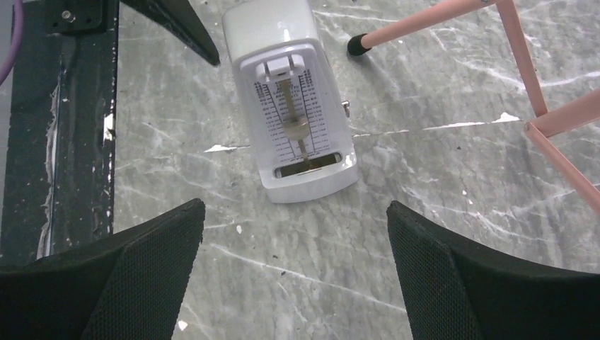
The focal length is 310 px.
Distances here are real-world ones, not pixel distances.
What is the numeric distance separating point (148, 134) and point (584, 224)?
450 millimetres

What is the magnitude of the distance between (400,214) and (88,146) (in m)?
0.349

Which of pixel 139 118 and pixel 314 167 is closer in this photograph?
pixel 314 167

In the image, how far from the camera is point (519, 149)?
307mm

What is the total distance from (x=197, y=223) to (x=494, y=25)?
366 mm

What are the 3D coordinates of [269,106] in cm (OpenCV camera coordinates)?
(-1.9, -3.2, 16.0)

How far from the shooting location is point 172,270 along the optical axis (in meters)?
0.116

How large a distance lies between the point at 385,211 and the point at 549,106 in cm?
20.2

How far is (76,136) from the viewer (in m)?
0.336

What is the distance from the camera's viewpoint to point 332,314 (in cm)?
29.1

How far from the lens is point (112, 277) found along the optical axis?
8.1 cm

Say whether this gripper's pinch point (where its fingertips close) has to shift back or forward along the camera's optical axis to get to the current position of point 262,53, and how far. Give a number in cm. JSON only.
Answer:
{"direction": "back", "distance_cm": 2.3}

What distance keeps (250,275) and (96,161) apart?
207mm

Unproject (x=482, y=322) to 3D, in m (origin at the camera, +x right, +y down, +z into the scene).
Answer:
(0.039, 0.034, 0.068)

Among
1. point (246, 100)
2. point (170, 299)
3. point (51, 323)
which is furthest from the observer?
point (246, 100)

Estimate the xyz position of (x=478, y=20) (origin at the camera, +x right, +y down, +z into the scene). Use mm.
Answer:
(190, -161, 333)

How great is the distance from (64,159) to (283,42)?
0.331 meters

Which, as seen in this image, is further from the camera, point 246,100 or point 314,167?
point 314,167

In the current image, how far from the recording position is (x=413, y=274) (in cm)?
11.1

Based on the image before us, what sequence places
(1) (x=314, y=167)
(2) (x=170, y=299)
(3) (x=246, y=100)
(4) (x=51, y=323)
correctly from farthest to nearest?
(1) (x=314, y=167) → (3) (x=246, y=100) → (2) (x=170, y=299) → (4) (x=51, y=323)

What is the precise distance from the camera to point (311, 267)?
0.982 ft

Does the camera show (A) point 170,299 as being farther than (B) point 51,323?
Yes

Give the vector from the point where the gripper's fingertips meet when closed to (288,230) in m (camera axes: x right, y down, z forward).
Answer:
(-0.011, 0.043, 0.157)

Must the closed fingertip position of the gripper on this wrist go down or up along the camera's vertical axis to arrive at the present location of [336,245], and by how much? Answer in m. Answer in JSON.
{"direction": "down", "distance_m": 0.057}

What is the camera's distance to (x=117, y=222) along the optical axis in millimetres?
318

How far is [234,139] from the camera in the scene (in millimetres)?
327

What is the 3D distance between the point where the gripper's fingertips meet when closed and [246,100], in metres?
0.057
